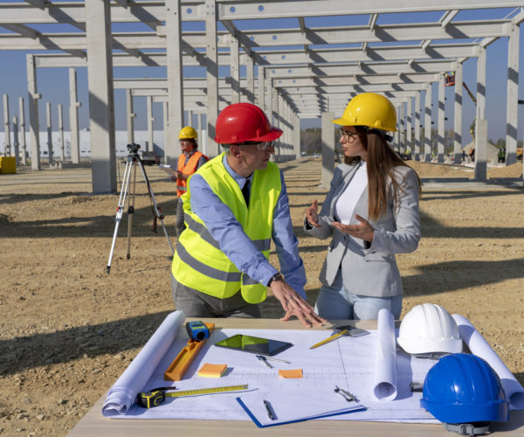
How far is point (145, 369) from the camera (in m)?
1.843
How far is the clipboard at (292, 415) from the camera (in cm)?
164.6
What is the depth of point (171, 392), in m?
1.763
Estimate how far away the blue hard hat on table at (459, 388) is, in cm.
156.2
